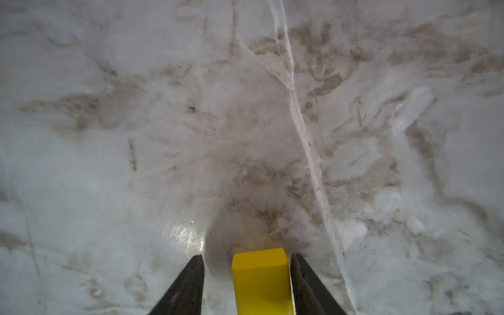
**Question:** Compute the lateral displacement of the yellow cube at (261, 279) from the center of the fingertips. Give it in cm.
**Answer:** 0.7 cm right.

